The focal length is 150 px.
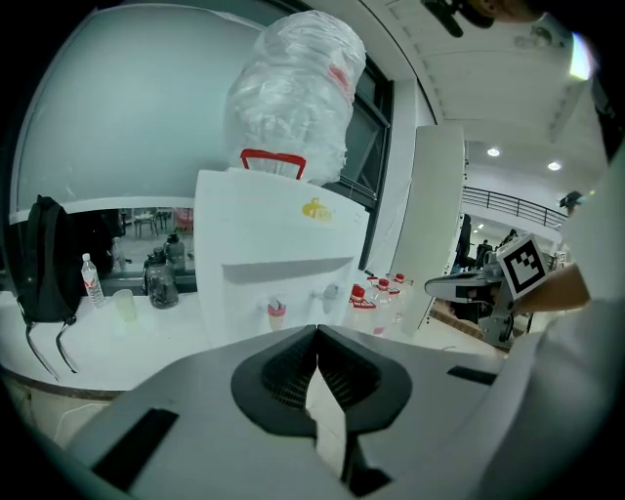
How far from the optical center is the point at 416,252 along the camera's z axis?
1066mm

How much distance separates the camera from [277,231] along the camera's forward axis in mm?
173

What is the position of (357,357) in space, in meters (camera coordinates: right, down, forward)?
(0.023, 0.056, 0.065)

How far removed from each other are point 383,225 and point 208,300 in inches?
55.30

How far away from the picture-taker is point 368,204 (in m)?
1.270

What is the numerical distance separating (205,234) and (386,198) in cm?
144.6

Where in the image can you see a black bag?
[44, 263]

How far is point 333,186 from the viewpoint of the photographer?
962mm

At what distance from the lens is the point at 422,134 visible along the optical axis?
0.928 m

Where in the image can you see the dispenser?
[277, 263]

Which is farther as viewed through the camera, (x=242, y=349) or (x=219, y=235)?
(x=219, y=235)

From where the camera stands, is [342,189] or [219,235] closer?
[219,235]

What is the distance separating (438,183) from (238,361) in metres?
1.440

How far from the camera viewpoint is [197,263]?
12.7cm

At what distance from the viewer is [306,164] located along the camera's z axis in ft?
0.735

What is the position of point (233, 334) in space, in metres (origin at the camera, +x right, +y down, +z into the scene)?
(-0.123, 0.130, 0.193)

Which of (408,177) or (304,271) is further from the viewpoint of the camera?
(408,177)

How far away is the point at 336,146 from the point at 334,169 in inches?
1.65

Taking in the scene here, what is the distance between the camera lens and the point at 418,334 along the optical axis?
104.2cm
